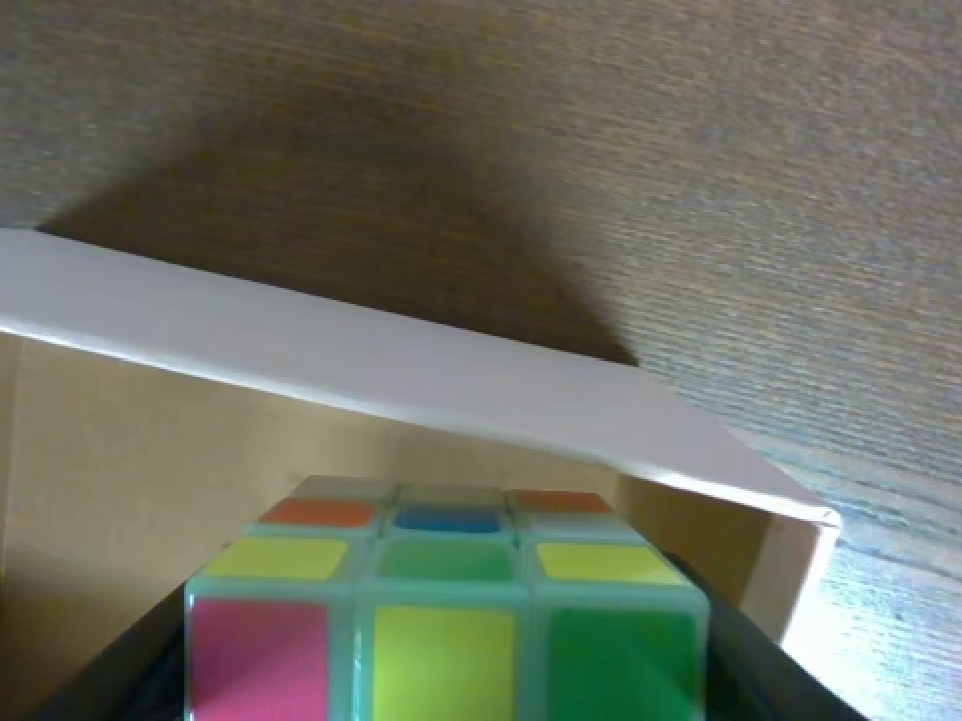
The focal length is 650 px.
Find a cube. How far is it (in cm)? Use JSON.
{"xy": [616, 603], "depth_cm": 6.8}
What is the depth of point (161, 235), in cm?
19.0
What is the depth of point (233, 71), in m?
0.18
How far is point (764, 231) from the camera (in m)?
0.18
